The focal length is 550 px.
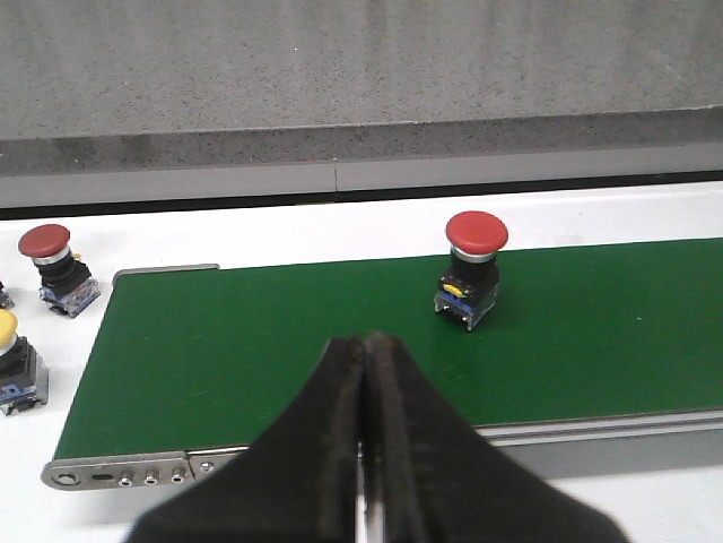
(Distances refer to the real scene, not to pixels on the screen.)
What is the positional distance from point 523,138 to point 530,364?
0.282 meters

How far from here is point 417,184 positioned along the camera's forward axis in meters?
0.604

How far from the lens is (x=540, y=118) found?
0.545 m

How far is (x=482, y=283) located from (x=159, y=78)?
447 millimetres

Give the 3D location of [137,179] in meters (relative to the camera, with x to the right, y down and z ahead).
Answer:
(-0.232, -0.069, 0.573)

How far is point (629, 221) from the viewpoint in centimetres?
56.5

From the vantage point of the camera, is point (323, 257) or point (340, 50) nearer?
point (323, 257)

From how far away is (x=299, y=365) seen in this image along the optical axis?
0.358m

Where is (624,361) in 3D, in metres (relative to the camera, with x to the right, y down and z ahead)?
(0.166, 0.073, 0.354)

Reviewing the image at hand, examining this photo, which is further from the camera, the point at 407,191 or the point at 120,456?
the point at 407,191

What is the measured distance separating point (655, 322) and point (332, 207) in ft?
1.082

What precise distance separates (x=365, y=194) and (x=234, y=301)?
0.248 meters

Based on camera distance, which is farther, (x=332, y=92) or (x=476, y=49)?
(x=476, y=49)

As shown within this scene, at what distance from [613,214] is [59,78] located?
61.3 centimetres

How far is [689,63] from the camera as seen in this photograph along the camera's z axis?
2.065ft

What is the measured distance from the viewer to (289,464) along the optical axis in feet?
0.227

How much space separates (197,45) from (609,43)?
50.1 centimetres

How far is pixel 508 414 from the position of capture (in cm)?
32.7

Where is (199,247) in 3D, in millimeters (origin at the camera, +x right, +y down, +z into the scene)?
(-161, 1, 548)

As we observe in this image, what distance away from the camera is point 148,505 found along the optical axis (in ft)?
1.179

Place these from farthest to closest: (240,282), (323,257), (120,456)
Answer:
(323,257)
(240,282)
(120,456)

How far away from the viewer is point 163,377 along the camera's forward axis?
35.3 centimetres

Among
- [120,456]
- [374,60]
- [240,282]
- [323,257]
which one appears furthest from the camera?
[374,60]
